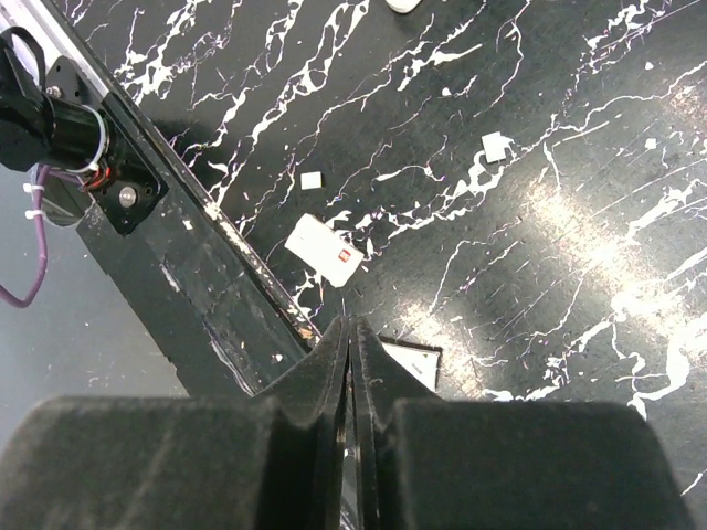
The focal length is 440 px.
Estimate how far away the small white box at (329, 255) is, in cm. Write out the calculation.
True size ≈ 5.7 cm
Opposite edges: (294, 229), (353, 273)
Size in the image = √((353 - 294)² + (273 - 229)²) = 74 px
Depth = focal length × true size / size in the image = 440 × 5.7 / 74 = 33.9 cm
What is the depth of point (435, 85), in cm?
31.5
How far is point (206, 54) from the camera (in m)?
0.39
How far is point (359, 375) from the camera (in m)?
0.09
